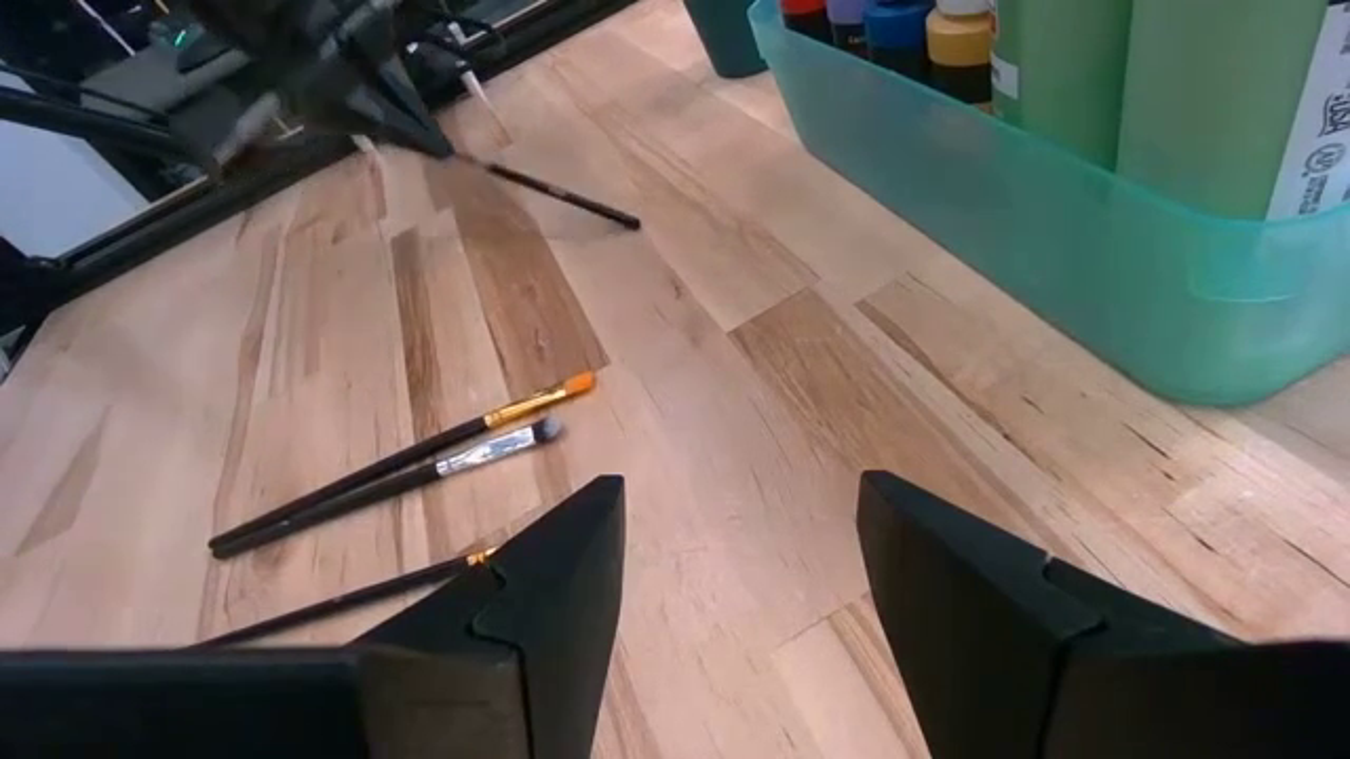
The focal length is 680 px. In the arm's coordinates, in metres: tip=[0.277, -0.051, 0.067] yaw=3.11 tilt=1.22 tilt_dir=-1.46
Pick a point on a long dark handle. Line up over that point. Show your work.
Long dark handle: at (401, 460)
Spot straight below the gripper: (858, 695)
Offset right in the picture ≈ -0.164 m
Offset up in the picture ≈ 0.114 m
Picture right, in the arm's axes = (cos(yaw), sin(yaw)) = (cos(3.11), sin(3.11)) = (-1.000, 0.032)
Picture up, in the arm's axes = (-sin(yaw), cos(yaw)) = (-0.032, -1.000)
Move = offset right × picture right + offset up × picture up = -0.164 × (-1.000, 0.032) + 0.114 × (-0.032, -1.000) = (0.160, -0.119) m
New position = tip + move = (0.277, -0.051) + (0.160, -0.119) = (0.437, -0.170) m
Length of the move = √(0.160² + (-0.119)²) = 0.199 m
Lined up before the move (within 0.02 m)? 0.199 ≥ 0.02, so no
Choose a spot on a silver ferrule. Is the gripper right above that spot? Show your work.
Silver ferrule: at (509, 443)
Spot straight below the gripper: (858, 695)
Offset right in the picture ≈ -0.112 m
Offset up in the picture ≈ 0.109 m
Picture right, in the arm's axes = (cos(yaw), sin(yaw)) = (cos(3.11), sin(3.11)) = (-1.000, 0.032)
Picture up, in the arm's axes = (-sin(yaw), cos(yaw)) = (-0.032, -1.000)
Move = offset right × picture right + offset up × picture up = -0.112 × (-1.000, 0.032) + 0.109 × (-0.032, -1.000) = (0.109, -0.113) m
New position = tip + move = (0.277, -0.051) + (0.109, -0.113) = (0.386, -0.164) m
Length of the move = √(0.109² + (-0.113)²) = 0.157 m
Lined up (within 0.02 m)? 0.157 ≥ 0.02, so no
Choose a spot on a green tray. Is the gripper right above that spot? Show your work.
Green tray: at (1197, 296)
Spot straight below the gripper: (858, 695)
Offset right in the picture ≈ 0.095 m
Offset up in the picture ≈ 0.056 m
Picture right, in the arm's axes = (cos(yaw), sin(yaw)) = (cos(3.11), sin(3.11)) = (-1.000, 0.032)
Picture up, in the arm's axes = (-sin(yaw), cos(yaw)) = (-0.032, -1.000)
Move = offset right × picture right + offset up × picture up = 0.095 × (-1.000, 0.032) + 0.056 × (-0.032, -1.000) = (-0.097, -0.053) m
New position = tip + move = (0.277, -0.051) + (-0.097, -0.053) = (0.180, -0.104) m
Length of the move = √((-0.097)² + (-0.053)²) = 0.111 m
Lined up (within 0.02 m)? 0.111 ≥ 0.02, so no
